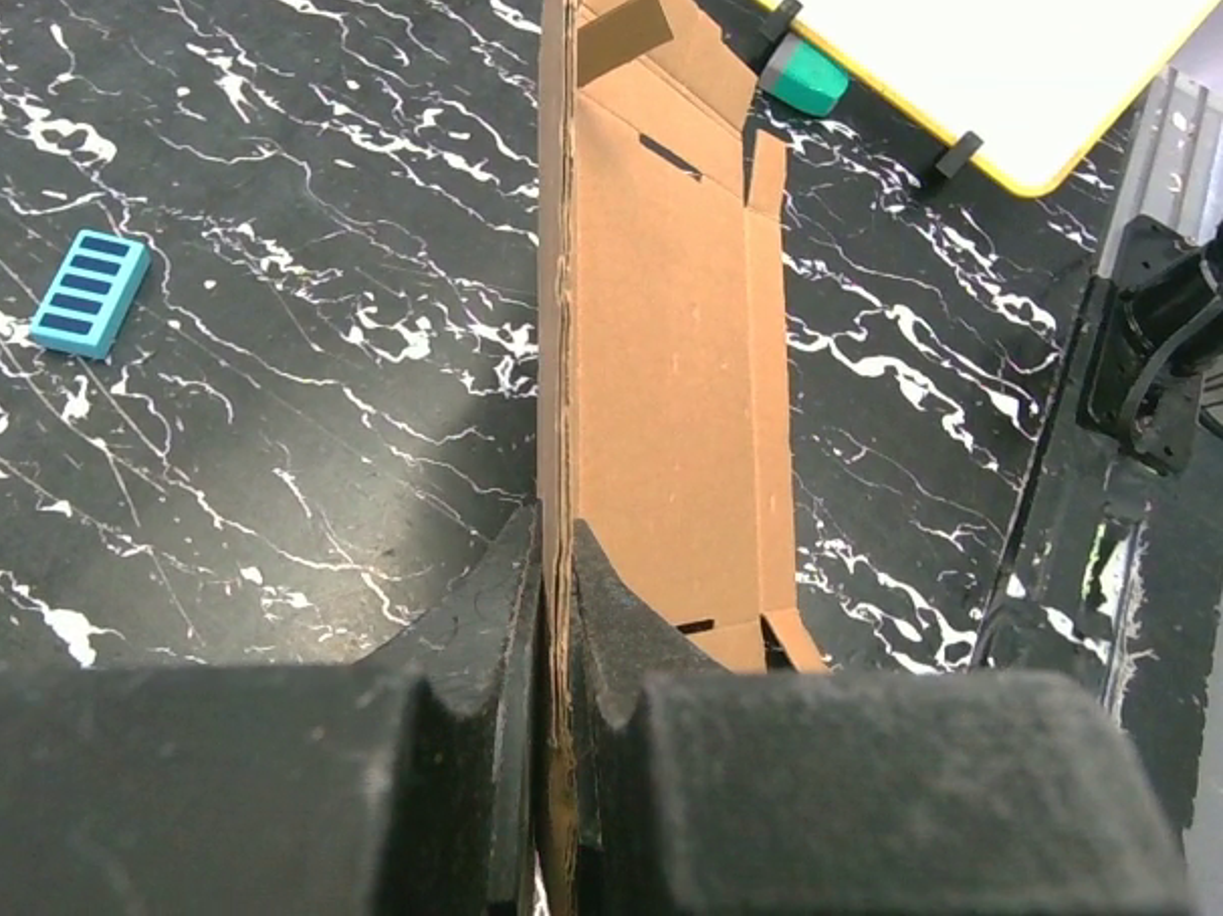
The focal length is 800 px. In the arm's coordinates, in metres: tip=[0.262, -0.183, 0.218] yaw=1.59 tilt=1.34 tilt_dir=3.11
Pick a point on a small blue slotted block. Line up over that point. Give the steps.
Small blue slotted block: pixel (87, 291)
Where the gripper would land: (442, 696)
Error right in the image ≈ -0.173 m
Error up in the image ≈ 0.163 m
Image right, in the arm's axes = (cos(yaw), sin(yaw)) = (cos(1.59), sin(1.59)) = (-0.019, 1.000)
Image up, in the arm's axes = (-sin(yaw), cos(yaw)) = (-1.000, -0.019)
Move = error right * image right + error up * image up = -0.173 * (-0.019, 1.000) + 0.163 * (-1.000, -0.019) = (-0.160, -0.176) m
Target = tip + move = (0.262, -0.183) + (-0.160, -0.176) = (0.102, -0.359) m
Length of the move = sqrt((-0.160)^2 + (-0.176)^2) = 0.238 m
Lined up before the move (within 0.02 m)? 0.238 >= 0.02, so no
